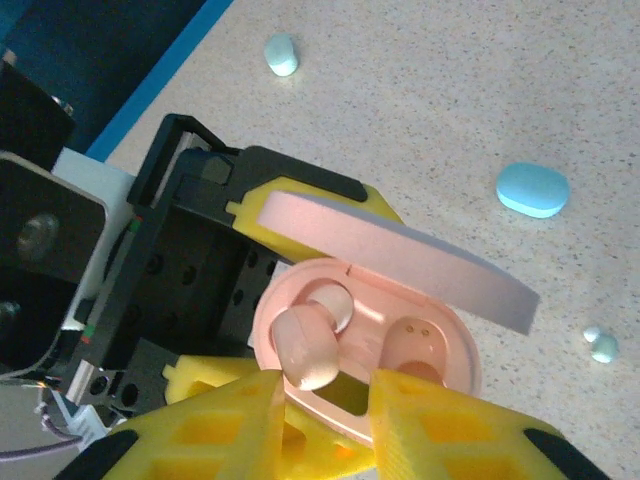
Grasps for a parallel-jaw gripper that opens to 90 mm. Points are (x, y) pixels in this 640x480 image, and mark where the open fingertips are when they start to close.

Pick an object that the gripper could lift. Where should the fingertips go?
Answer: [[510, 231], [548, 158]]

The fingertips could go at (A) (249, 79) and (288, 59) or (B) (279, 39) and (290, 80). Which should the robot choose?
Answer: B

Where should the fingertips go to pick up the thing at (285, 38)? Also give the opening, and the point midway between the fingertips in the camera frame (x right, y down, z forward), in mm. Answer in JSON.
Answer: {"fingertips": [[264, 69], [304, 49]], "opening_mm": 62, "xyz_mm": [-51, -253, 534]}

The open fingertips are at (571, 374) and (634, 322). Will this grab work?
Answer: Yes

